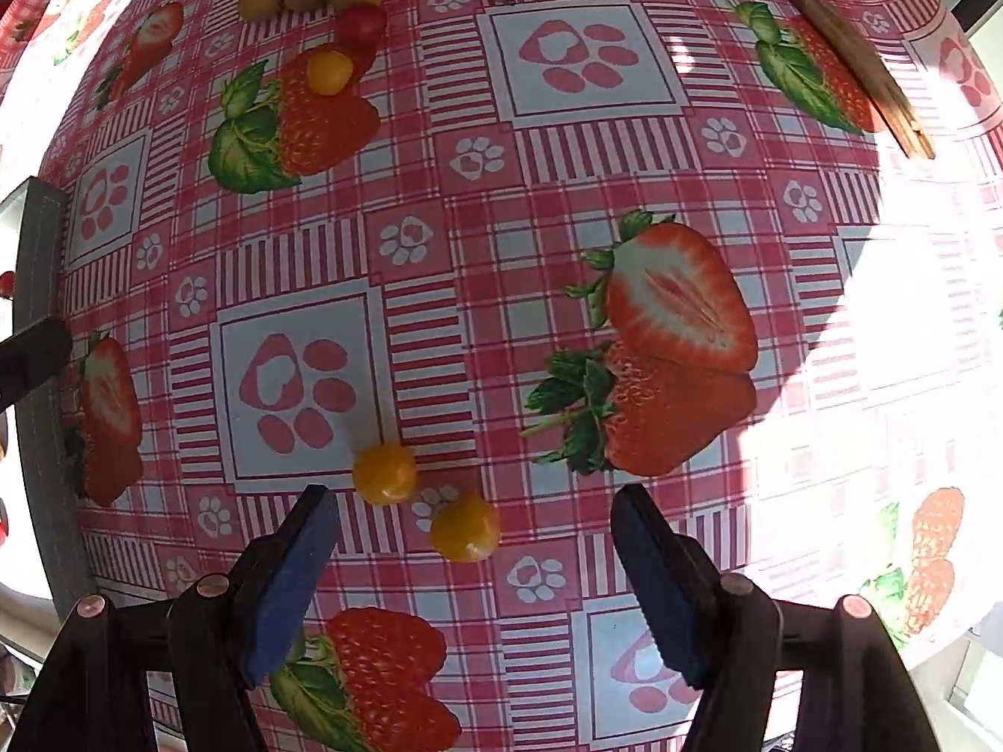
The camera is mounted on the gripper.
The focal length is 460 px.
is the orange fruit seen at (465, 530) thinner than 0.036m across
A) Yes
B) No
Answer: A) Yes
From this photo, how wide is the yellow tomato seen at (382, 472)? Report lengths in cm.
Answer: 2.1cm
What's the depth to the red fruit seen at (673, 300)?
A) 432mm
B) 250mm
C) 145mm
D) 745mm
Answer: C) 145mm
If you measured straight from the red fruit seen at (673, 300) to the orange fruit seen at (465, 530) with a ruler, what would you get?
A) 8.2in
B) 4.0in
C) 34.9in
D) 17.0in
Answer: B) 4.0in
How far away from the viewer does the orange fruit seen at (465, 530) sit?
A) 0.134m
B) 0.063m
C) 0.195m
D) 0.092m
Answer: A) 0.134m
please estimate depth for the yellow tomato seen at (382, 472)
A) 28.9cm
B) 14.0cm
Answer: B) 14.0cm
